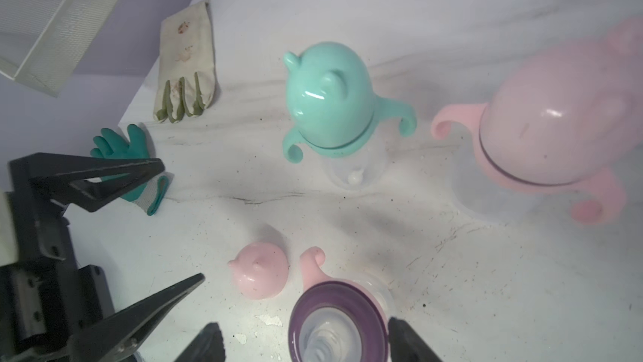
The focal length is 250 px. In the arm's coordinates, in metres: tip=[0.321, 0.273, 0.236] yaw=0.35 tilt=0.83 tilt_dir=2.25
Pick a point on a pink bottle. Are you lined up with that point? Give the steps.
Pink bottle: at (581, 103)
Going straight down, the gripper lands at: (341, 313)
Error right in the picture ≈ 0.120 m
Error up in the picture ≈ 0.090 m
Picture right, in the arm's axes = (cos(yaw), sin(yaw)) = (cos(0.35), sin(0.35)) = (0.939, 0.343)
Picture up, in the arm's axes = (-sin(yaw), cos(yaw)) = (-0.343, 0.939)
Move = error right × picture right + error up × picture up = 0.120 × (0.939, 0.343) + 0.090 × (-0.343, 0.939) = (0.082, 0.126) m
New position = tip + move = (0.321, 0.273) + (0.082, 0.126) = (0.403, 0.399) m
Length of the move = √(0.082² + 0.126²) = 0.150 m
Lined up (within 0.02 m)? 0.150 ≥ 0.02, so no
